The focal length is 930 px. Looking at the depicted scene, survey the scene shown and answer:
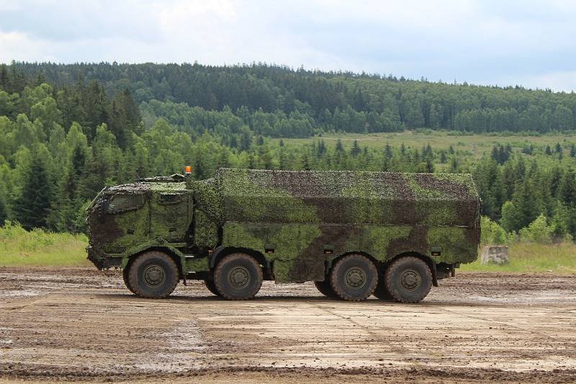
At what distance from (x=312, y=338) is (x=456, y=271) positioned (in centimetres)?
1856

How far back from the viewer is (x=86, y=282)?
89.6 feet

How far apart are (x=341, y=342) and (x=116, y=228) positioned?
30.5 feet

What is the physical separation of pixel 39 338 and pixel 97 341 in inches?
34.0

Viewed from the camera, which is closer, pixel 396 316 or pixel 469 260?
pixel 396 316

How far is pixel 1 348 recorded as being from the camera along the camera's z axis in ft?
43.3

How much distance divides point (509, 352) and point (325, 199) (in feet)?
31.0

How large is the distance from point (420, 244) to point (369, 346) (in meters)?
9.30

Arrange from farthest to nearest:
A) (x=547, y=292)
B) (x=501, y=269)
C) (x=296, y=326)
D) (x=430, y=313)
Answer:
(x=501, y=269) → (x=547, y=292) → (x=430, y=313) → (x=296, y=326)

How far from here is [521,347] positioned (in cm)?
1462

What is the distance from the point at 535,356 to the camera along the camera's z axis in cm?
1378

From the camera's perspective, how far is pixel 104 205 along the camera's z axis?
73.5 ft

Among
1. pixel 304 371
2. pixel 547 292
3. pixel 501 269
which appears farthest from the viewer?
pixel 501 269

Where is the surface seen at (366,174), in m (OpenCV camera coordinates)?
(1.99, -0.44, 23.58)

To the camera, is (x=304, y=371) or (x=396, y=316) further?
(x=396, y=316)

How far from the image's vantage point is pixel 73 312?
58.4 feet

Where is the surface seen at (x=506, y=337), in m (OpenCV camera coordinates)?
(3.71, 2.47, 15.83)

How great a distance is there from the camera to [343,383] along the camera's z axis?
1141cm

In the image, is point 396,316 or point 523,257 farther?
point 523,257

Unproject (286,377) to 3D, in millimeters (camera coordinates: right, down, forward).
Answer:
(-23, 2334, 11711)

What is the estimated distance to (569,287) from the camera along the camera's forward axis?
1102 inches

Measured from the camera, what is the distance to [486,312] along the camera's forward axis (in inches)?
807

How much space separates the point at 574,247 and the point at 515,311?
2164 centimetres
